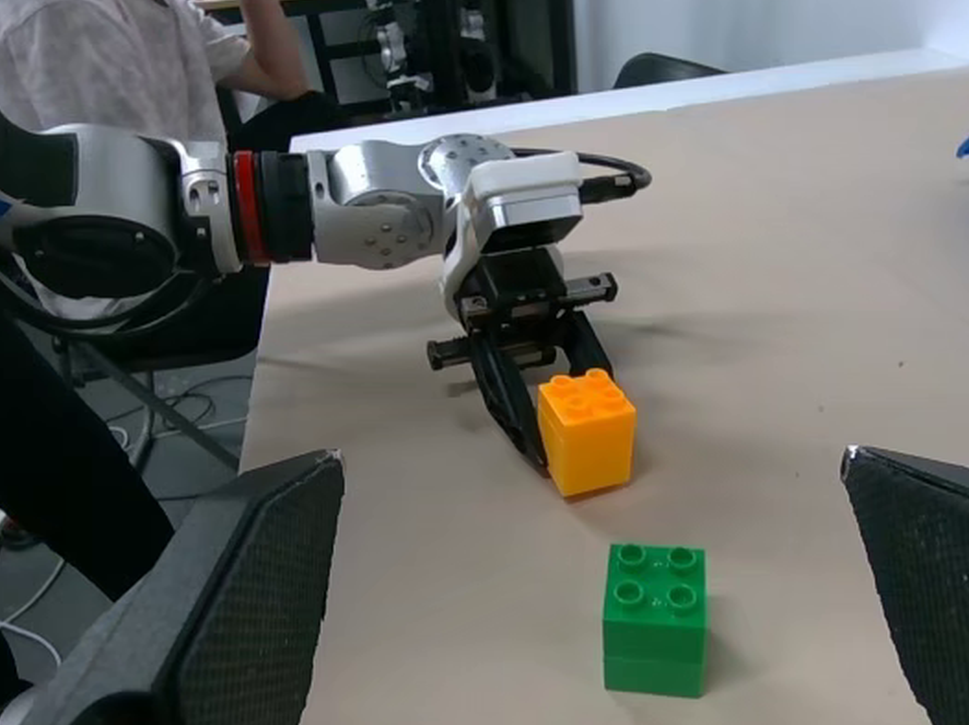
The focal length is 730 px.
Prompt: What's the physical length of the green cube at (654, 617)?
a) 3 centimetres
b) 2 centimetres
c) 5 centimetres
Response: c) 5 centimetres

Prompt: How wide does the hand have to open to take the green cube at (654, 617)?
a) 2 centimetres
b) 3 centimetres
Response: b) 3 centimetres

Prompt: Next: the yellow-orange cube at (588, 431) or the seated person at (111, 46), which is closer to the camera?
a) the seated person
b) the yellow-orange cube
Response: b) the yellow-orange cube

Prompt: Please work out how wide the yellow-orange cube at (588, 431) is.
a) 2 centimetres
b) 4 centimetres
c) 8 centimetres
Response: b) 4 centimetres

